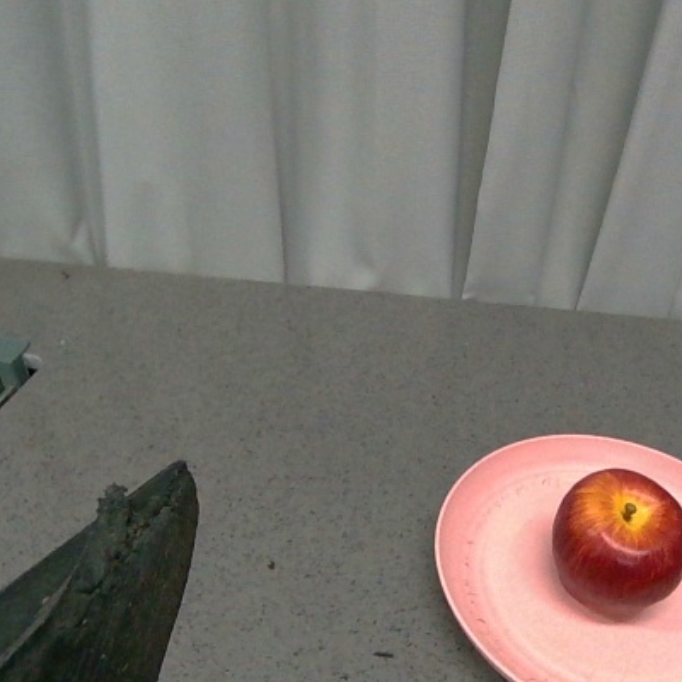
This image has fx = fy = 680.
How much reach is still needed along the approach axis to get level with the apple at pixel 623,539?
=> Looks like 8.0 in.
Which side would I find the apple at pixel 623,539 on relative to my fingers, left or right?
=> Hmm, right.
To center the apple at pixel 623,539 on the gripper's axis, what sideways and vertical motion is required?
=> Move the gripper 4.3 in to the right and 8.3 in down.
